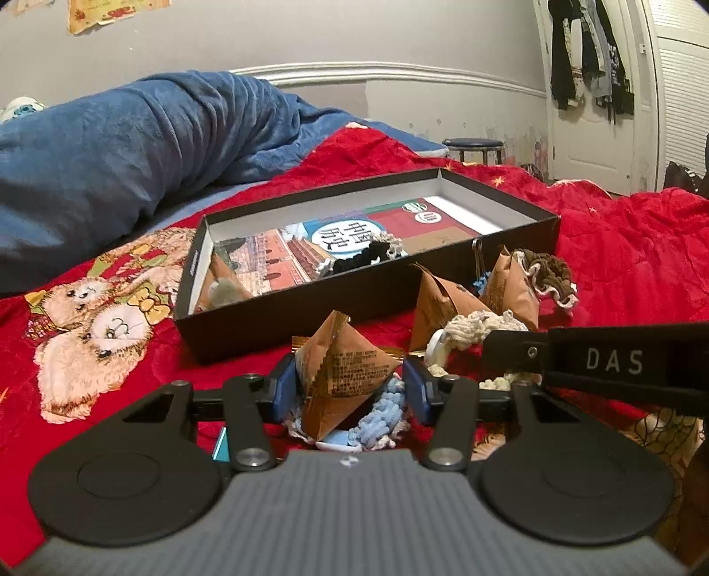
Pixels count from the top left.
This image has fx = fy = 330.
[request] Estimate how far the surface at (479,361) lies from the surface at (467,253) in the physical scene. Roughly is fine.
[reply] Approximately 9 cm
[request] I'd like to know which is nearer the camera: the surface at (467,253) or the surface at (422,122).
[reply] The surface at (467,253)
[request] Can you tell if the surface at (292,109) is closer to the camera than the surface at (485,156)? Write 1 for yes and 0 for no.
[reply] 1
[request] How far does the camera sit from the surface at (327,25)? Roughly is fine.
[reply] Approximately 108 cm
[request] Who's closer to the camera, the surface at (479,361) or the surface at (272,164)?
[reply] The surface at (479,361)
[request] Q: distance between the surface at (327,25) and the surface at (422,122)? Roughly is fine.
[reply] Approximately 71 cm
[request] What is the direct line distance between the surface at (272,164) and the surface at (485,156)? Roughly is fine.
[reply] Approximately 104 cm
